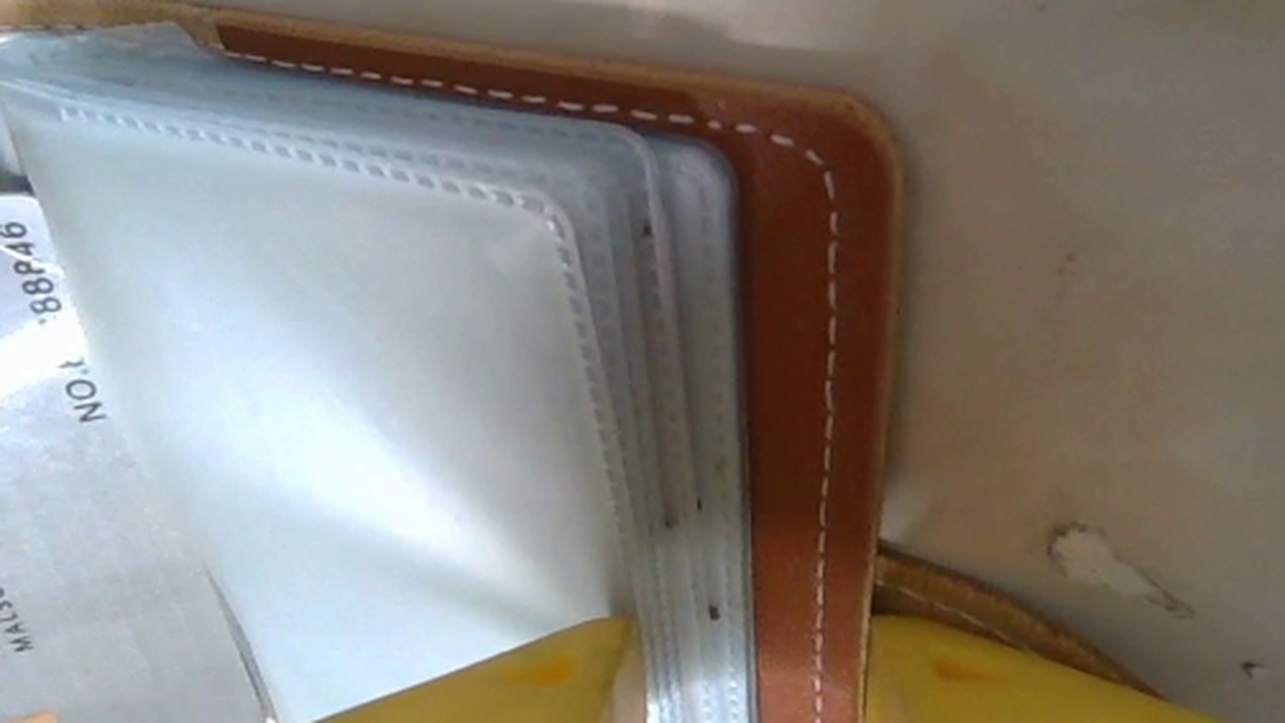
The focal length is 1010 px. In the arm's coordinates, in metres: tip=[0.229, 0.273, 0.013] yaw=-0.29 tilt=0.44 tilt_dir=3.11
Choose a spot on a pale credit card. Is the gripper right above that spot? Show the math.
Pale credit card: pixel (90, 662)
Where the gripper would land: (758, 664)
Gap right in the picture ~ -0.082 m
Gap up in the picture ~ -0.025 m
Picture right, in the arm's axes = (cos(yaw), sin(yaw)) = (cos(-0.29), sin(-0.29)) = (0.958, -0.286)
Picture up, in the arm's axes = (-sin(yaw), cos(yaw)) = (0.286, 0.958)
Move = gap right * picture right + gap up * picture up = -0.082 * (0.958, -0.286) + (-0.025) * (0.286, 0.958) = (-0.086, 0.000) m
Target = tip + move = (0.229, 0.273) + (-0.086, 0.000) = (0.143, 0.273) m
Length of the move = sqrt((-0.086)**2 + 0.000**2) = 0.086 m
Lined up (within 0.02 m)? 0.086 >= 0.02, so no
